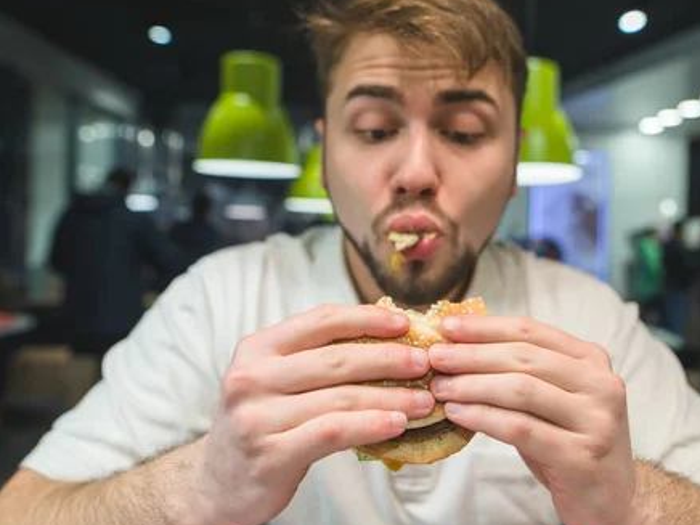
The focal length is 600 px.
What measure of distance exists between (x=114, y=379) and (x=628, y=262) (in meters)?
3.63

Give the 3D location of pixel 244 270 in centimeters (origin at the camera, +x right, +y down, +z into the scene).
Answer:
(-24, 2, 140)

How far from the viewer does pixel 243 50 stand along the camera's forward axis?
23.4 feet

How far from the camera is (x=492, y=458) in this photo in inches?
48.2

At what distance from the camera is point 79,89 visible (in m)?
7.81

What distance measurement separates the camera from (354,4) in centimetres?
129

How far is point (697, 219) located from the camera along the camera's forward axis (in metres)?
3.91

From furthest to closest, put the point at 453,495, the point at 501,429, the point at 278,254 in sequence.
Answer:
the point at 278,254
the point at 453,495
the point at 501,429

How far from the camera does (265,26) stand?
6.30m

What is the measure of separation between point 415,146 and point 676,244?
344 cm

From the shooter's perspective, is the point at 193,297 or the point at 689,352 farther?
the point at 689,352

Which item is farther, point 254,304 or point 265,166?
point 265,166

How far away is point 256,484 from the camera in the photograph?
80cm

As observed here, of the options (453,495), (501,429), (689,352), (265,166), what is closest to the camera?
(501,429)

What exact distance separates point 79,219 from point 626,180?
3729 millimetres

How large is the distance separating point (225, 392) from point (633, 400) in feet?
2.80

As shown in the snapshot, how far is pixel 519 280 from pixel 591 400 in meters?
0.70

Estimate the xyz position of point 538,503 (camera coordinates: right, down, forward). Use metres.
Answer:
(0.39, 0.50, 1.22)

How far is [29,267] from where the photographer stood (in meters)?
7.21

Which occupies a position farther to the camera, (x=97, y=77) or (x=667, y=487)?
(x=97, y=77)

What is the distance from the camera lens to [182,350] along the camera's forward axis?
4.19 feet

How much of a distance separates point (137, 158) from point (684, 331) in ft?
24.6

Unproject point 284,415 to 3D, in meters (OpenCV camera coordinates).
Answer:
(-0.08, 0.19, 0.76)
